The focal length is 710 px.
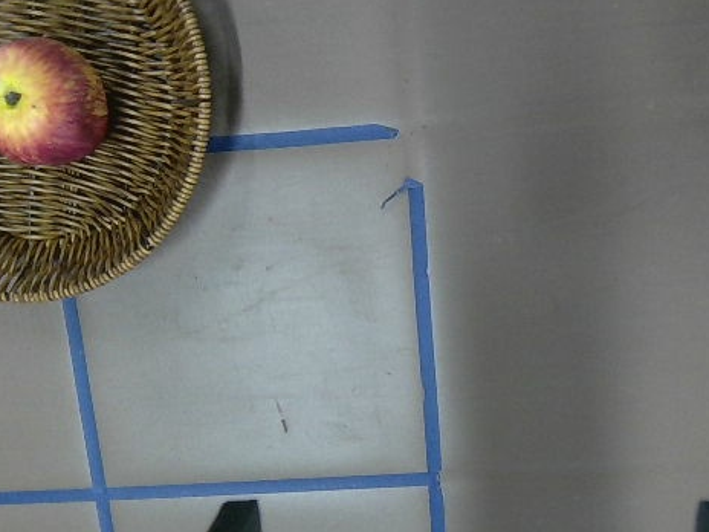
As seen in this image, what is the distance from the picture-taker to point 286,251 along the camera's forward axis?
47.1cm

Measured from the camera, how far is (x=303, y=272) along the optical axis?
18.59 inches

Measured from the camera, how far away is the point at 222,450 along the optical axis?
502mm

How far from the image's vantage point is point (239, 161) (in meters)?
0.464

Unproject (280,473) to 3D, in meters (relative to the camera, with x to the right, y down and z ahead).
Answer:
(-0.052, 0.146, 0.500)

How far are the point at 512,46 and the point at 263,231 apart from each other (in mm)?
196

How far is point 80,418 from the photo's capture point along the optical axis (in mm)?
510

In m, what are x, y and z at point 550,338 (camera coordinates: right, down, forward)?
(0.130, 0.048, 0.459)

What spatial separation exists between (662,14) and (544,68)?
0.076 metres

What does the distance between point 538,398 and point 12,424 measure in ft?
1.213

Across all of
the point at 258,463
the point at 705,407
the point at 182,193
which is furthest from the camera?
the point at 258,463

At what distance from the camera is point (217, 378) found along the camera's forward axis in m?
0.493

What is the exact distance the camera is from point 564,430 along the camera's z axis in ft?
1.539

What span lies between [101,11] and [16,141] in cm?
10.1

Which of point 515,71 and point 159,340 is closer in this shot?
point 515,71

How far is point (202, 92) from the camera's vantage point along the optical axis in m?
0.419

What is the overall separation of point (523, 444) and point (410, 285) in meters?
0.135

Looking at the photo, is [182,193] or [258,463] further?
[258,463]

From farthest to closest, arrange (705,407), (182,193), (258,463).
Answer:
(258,463)
(705,407)
(182,193)

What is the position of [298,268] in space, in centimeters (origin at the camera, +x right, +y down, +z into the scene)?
(-3.7, 0.2, 47.2)

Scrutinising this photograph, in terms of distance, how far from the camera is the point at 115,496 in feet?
1.698

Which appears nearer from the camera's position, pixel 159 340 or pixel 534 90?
pixel 534 90

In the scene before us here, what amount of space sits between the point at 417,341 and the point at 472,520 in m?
0.136
